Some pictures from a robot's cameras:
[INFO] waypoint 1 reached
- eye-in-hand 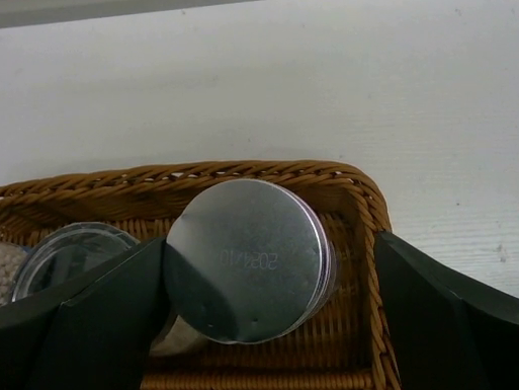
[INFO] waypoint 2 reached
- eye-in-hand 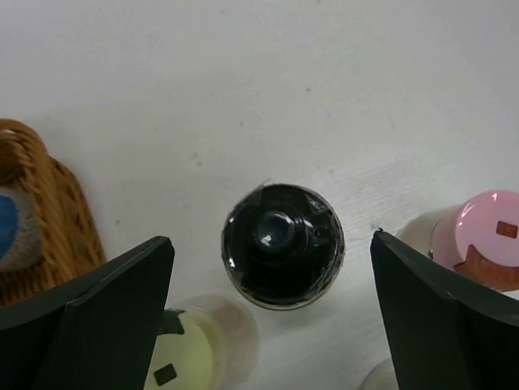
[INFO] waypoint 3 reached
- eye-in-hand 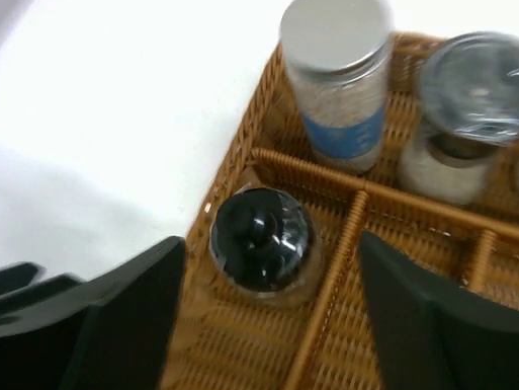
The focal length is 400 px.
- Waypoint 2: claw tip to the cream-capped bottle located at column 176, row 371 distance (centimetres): 8
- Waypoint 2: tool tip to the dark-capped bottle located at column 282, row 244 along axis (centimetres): 1
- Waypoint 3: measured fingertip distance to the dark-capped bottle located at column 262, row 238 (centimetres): 5
